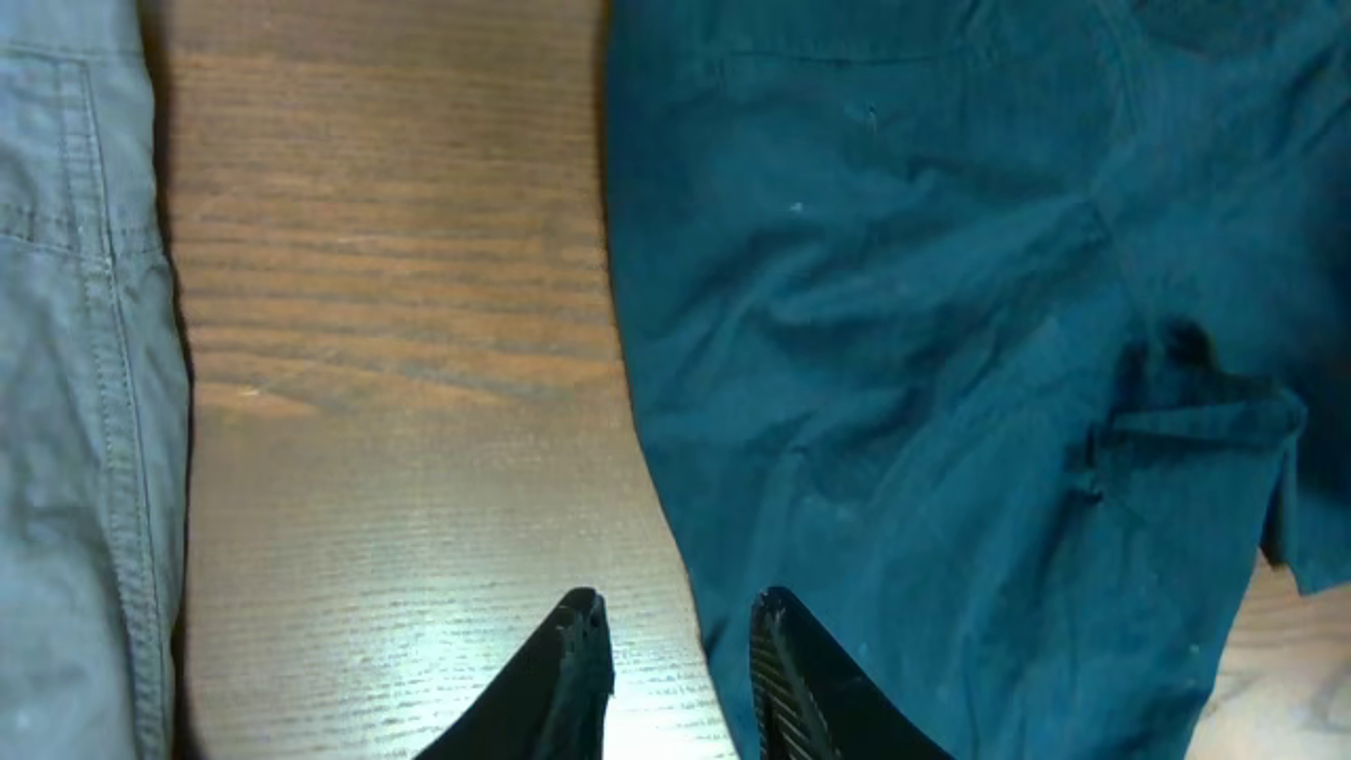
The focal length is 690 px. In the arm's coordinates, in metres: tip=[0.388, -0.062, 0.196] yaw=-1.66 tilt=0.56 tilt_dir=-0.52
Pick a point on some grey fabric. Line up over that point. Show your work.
Grey fabric: pixel (91, 357)
Spot straight below the gripper: (553, 480)
Offset right in the image ~ -0.157 m
Offset up in the image ~ 0.044 m
Image right, in the arm's axes = (cos(yaw), sin(yaw)) = (cos(-1.66), sin(-1.66)) = (-0.089, -0.996)
Image up, in the arm's axes = (-sin(yaw), cos(yaw)) = (0.996, -0.089)
Move = offset right * image right + offset up * image up = -0.157 * (-0.089, -0.996) + 0.044 * (0.996, -0.089) = (0.058, 0.152) m
Target = tip + move = (0.388, -0.062) + (0.058, 0.152) = (0.446, 0.090) m
Length of the move = sqrt(0.058**2 + 0.152**2) = 0.163 m
Already lined up (within 0.02 m)? 0.163 >= 0.02, so no
